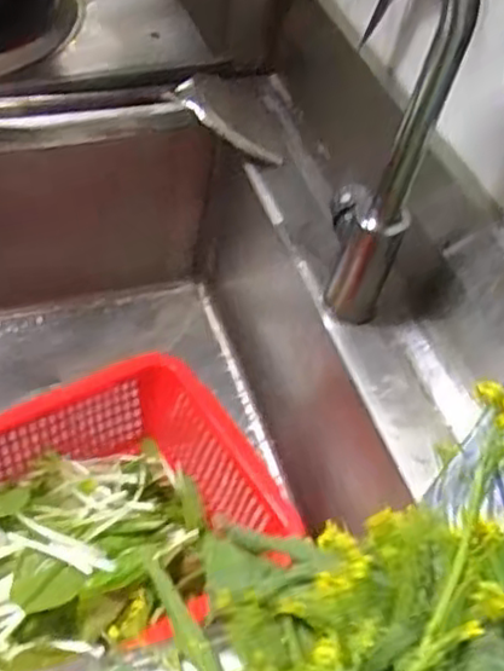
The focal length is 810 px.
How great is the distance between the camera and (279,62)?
3.026ft

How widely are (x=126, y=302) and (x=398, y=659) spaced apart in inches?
26.55

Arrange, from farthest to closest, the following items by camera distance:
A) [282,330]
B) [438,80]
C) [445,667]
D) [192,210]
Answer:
[282,330] > [192,210] > [438,80] > [445,667]

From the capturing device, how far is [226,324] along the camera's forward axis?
3.537ft

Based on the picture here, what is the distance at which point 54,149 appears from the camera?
2.720 feet

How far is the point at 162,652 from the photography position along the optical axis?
499 mm

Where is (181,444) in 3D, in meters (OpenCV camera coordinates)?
(-0.076, 0.116, 0.870)

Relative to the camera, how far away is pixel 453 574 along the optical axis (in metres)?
0.402

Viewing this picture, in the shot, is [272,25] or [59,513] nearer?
[59,513]

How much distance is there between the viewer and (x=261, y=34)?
890 mm

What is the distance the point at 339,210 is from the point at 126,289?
0.412 m

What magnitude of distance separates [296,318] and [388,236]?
43.7 cm

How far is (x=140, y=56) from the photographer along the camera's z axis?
964 mm

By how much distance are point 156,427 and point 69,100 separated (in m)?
0.348

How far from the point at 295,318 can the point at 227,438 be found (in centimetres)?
31.8

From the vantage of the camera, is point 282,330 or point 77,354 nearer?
point 77,354

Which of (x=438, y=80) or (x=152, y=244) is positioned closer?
(x=438, y=80)

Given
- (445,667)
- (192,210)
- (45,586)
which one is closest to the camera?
(445,667)

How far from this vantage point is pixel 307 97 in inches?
40.08

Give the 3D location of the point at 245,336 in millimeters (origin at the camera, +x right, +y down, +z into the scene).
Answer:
(-9, 1, 1086)

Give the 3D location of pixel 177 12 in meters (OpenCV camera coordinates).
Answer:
(-0.090, -0.390, 0.951)

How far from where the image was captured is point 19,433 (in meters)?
0.771

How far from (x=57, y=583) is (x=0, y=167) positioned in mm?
427
